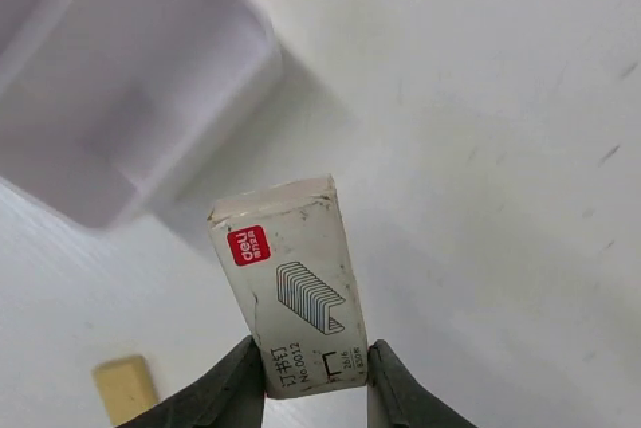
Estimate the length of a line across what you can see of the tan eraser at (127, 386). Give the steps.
Real size ~ 2.6 cm
Edges: (101, 397), (152, 377)
Size in the image = sqrt((152 - 101)**2 + (397 - 377)**2) = 55 px
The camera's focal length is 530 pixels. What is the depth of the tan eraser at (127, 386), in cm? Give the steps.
Depth = focal length * real size / size in the image = 530 * 2.6 / 55 = 25.1 cm
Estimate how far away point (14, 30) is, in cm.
21.6
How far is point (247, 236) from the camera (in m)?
0.120
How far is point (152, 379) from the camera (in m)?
0.273
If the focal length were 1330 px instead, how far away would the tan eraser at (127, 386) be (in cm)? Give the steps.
Depth = focal length * real size / size in the image = 1330 * 2.6 / 55 = 62.9 cm
